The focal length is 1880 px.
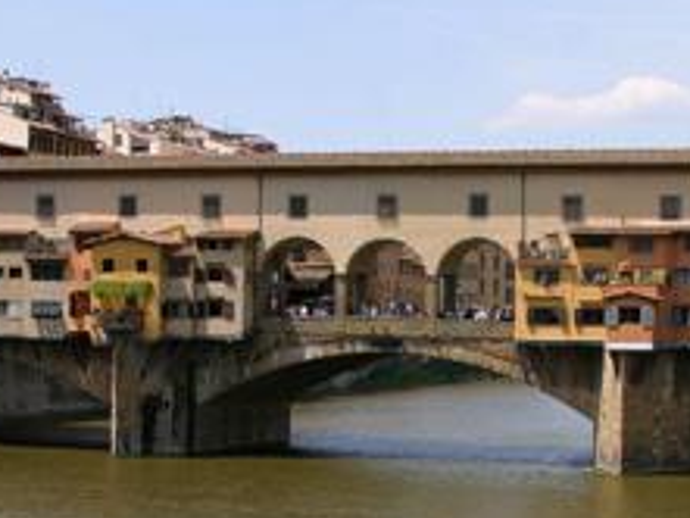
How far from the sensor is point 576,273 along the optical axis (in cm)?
6030

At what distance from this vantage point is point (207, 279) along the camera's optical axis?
65.5 m

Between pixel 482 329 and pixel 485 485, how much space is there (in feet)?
25.2

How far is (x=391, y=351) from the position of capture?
63.6m

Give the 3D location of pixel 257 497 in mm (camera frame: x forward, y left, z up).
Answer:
(53112, 2476, -6759)

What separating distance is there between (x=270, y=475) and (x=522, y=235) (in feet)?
38.6

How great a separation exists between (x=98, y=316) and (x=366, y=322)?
31.7ft

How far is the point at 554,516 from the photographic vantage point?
48.9 m

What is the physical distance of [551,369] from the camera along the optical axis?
6160 cm

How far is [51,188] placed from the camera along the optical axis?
6970 centimetres

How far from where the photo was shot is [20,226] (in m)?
69.9

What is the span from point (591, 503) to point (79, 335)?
2330cm

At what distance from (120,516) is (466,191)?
19.4 m

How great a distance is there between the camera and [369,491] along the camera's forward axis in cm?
5464

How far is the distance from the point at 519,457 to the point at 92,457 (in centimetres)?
1478

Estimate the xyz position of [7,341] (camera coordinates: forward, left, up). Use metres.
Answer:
(68.84, 12.21, -3.02)

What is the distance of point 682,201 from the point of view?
60036 mm

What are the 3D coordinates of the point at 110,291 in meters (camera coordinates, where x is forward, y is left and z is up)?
(65.43, 8.06, -1.15)
